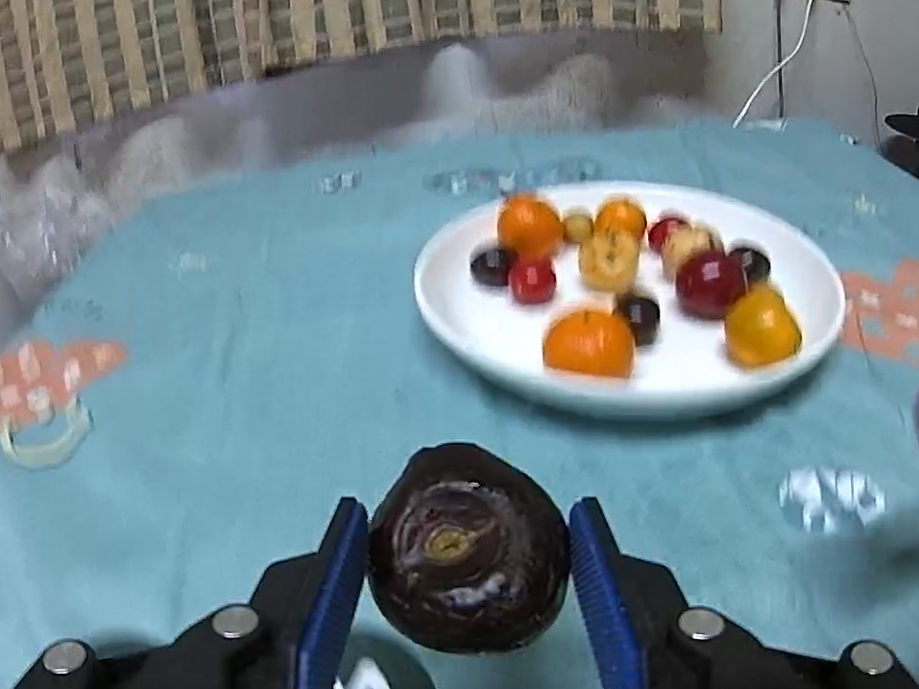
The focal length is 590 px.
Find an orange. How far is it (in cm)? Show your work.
Position in the image: (586, 342)
Endpoints: (544, 336), (635, 348)
Size in the image = √((635 − 544)² + (348 − 336)²) = 92 px
True size ≈ 4.4 cm
Depth = focal length × true size / size in the image = 590 × 4.4 / 92 = 28.2 cm
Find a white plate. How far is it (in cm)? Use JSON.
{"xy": [687, 351], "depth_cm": 30.6}
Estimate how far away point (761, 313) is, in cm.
26.7
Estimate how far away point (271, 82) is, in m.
0.988
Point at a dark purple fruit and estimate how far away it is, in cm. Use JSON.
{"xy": [490, 268], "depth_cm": 36.6}
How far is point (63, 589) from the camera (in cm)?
20.8
